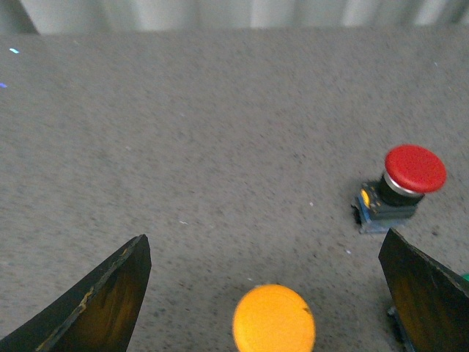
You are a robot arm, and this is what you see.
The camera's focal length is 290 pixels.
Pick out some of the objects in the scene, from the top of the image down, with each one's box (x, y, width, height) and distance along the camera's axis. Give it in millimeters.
1. red push button: [385, 144, 61, 50]; 192 mm
2. orange round object: [233, 285, 83, 67]; 134 mm

